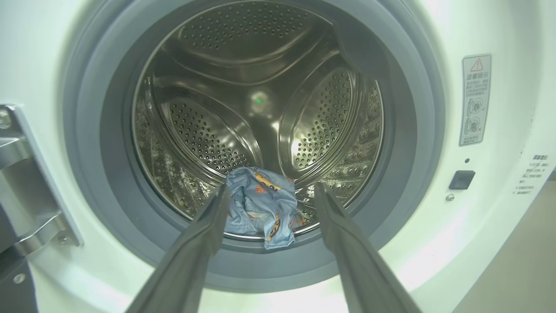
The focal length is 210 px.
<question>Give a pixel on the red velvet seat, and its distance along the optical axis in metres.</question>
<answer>can't see any red velvet seat</answer>
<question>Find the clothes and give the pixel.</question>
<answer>(260, 208)</answer>
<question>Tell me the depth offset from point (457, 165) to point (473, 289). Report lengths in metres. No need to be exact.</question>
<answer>0.07</answer>
